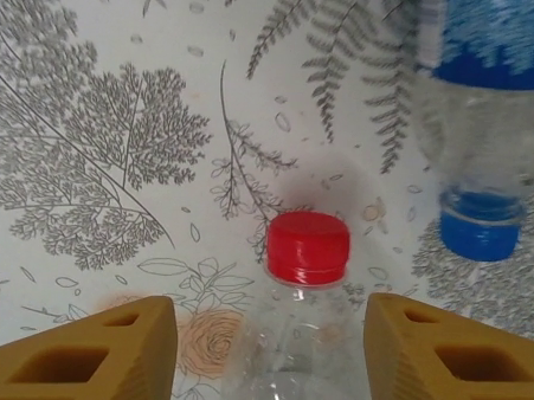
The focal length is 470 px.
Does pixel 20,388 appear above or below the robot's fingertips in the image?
Below.

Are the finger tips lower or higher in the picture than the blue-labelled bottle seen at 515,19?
Lower.

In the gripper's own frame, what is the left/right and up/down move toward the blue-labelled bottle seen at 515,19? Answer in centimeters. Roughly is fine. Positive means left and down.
[-7, -5]

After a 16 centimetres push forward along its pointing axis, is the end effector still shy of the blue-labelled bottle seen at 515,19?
No.

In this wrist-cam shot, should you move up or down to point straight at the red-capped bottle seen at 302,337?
down

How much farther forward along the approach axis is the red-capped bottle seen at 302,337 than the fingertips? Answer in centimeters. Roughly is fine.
9

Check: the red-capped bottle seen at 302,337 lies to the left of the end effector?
No.

